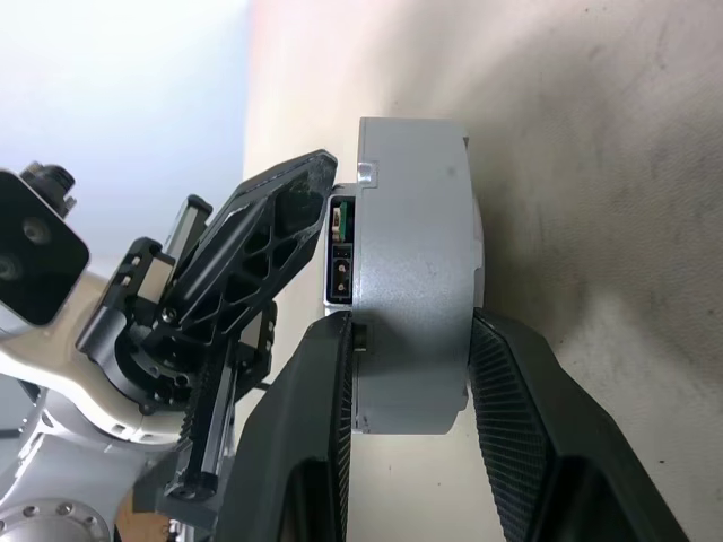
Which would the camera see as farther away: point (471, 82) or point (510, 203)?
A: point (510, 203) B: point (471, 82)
B: point (471, 82)
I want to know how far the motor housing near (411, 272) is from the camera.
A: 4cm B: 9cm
B: 9cm
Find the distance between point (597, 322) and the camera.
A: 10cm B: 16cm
A: 10cm
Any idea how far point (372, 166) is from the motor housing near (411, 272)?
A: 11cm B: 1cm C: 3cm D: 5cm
C: 3cm
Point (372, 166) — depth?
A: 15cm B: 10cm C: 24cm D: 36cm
B: 10cm
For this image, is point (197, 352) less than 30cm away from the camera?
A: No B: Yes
B: Yes
